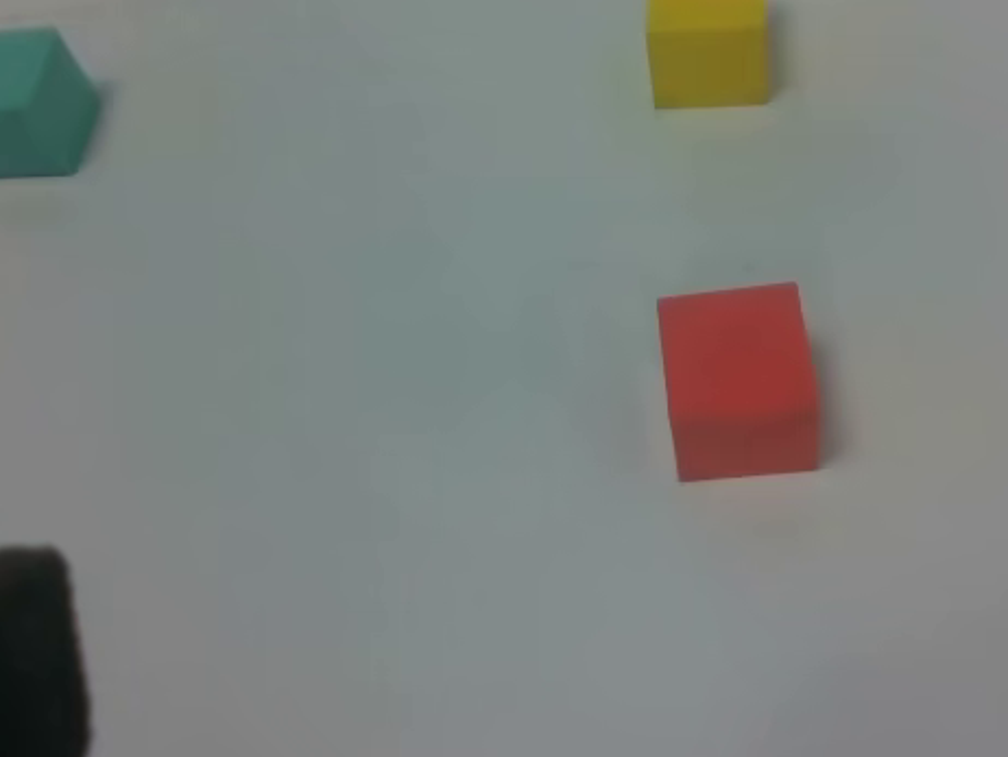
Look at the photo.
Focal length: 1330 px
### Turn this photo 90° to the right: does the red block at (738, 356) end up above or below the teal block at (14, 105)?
below

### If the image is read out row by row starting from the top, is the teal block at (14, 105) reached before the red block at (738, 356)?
yes

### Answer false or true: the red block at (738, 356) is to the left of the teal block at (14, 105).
false

